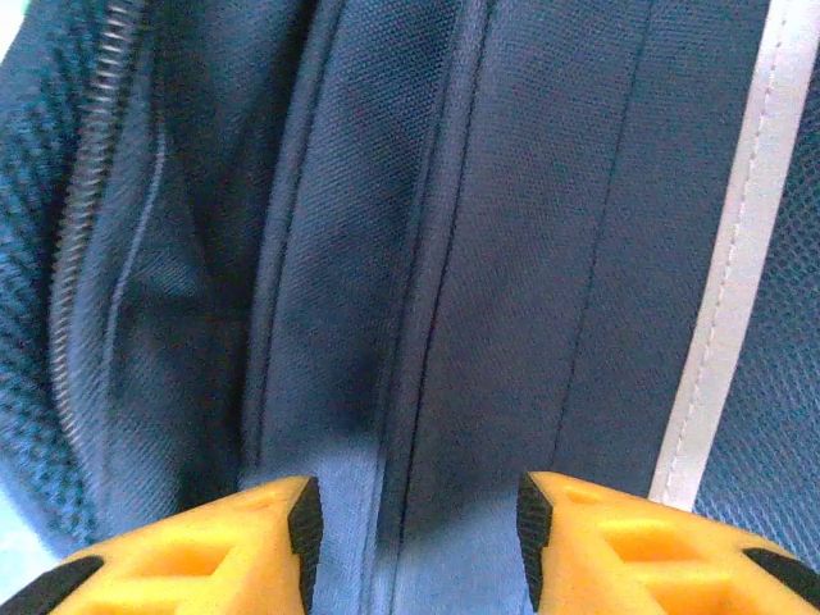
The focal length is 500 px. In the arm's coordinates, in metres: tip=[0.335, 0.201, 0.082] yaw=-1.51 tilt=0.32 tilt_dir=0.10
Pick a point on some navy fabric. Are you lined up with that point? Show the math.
Navy fabric: at (538, 231)
Where the gripper would land: (419, 465)
Offset right in the image ≈ 0.024 m
Offset up in the image ≈ 0.050 m
Image right, in the arm's axes = (cos(yaw), sin(yaw)) = (cos(-1.51), sin(-1.51)) = (0.061, -0.998)
Image up, in the arm's axes = (-sin(yaw), cos(yaw)) = (0.998, 0.061)
Move = offset right × image right + offset up × image up = 0.024 × (0.061, -0.998) + 0.050 × (0.998, 0.061) = (0.051, -0.021) m
Target = tip + move = (0.335, 0.201) + (0.051, -0.021) = (0.386, 0.180) m
Distance to move = √(0.051² + (-0.021)²) = 0.055 m
Lined up (within 0.02 m)? 0.055 ≥ 0.02, so no
